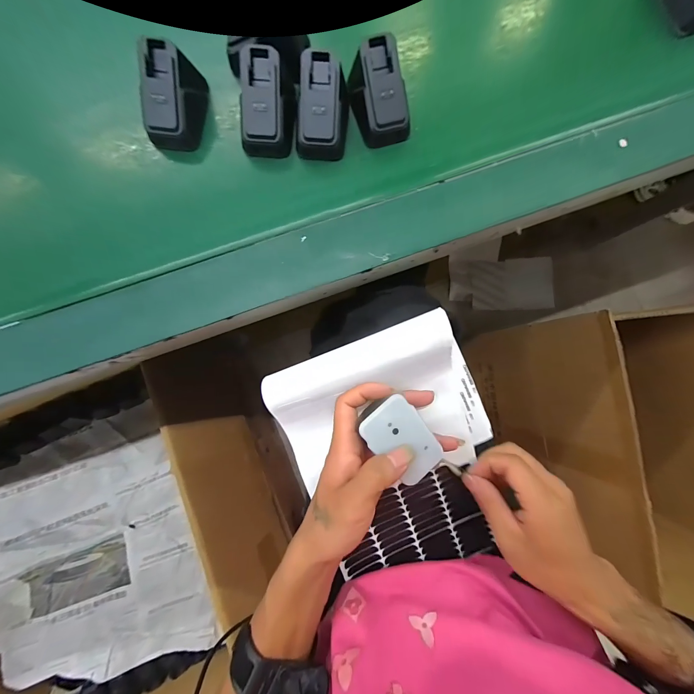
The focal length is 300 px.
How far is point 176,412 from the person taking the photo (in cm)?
54.6

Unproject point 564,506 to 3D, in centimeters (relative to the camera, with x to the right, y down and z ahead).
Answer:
(17.1, 12.5, 23.5)

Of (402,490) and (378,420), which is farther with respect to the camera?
(402,490)

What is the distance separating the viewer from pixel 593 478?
19.07 inches

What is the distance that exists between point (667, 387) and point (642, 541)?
42.2 centimetres

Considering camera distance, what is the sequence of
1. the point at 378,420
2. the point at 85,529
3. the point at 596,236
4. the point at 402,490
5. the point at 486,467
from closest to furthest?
the point at 378,420 → the point at 486,467 → the point at 402,490 → the point at 85,529 → the point at 596,236

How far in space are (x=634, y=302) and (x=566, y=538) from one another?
1180mm

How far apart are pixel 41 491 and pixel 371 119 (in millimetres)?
808

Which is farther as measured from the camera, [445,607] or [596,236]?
[596,236]

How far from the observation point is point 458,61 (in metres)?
0.877

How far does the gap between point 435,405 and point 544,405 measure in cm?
41.7

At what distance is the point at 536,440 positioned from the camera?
23.61 inches

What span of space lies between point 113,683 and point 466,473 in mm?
811

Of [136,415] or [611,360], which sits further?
[136,415]

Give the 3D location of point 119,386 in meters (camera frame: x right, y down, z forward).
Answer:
(-0.446, 0.078, 0.588)

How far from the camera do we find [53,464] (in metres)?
0.574

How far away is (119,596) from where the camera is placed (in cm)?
55.0

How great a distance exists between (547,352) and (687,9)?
0.431 metres

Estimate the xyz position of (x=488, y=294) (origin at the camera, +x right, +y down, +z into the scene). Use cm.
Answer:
(46.6, -17.3, 98.8)

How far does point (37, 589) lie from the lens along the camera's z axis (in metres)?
0.532

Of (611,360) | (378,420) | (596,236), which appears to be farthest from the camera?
(596,236)

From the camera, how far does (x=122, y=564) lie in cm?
55.2

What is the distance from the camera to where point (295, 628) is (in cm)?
23.9
